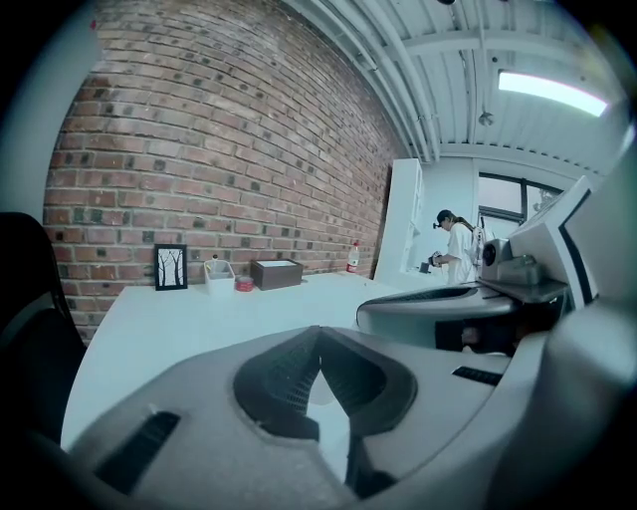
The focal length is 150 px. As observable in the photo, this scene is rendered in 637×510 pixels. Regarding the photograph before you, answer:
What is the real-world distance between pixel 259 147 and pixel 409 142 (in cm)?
231.6

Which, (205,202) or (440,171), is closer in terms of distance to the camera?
(205,202)

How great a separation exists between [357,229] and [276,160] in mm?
814

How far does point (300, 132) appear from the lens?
0.630m

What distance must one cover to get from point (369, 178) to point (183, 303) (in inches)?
55.73

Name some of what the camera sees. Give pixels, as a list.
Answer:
- person (455, 247)

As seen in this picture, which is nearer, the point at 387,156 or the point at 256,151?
the point at 256,151

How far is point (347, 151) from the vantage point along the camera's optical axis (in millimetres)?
906

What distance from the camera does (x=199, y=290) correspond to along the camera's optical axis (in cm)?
43.2

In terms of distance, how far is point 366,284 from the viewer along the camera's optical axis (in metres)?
0.861

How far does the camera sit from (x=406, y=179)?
1.255 m

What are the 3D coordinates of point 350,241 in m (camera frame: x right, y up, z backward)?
(0.250, 0.093, -1.152)

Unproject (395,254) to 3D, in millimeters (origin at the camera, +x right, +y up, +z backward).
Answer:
(736, -10, -1348)

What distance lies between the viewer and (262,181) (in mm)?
575

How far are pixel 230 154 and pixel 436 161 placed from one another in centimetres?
292.0

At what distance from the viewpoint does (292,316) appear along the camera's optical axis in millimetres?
426

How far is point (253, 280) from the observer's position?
0.539m

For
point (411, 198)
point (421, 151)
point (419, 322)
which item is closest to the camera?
point (419, 322)
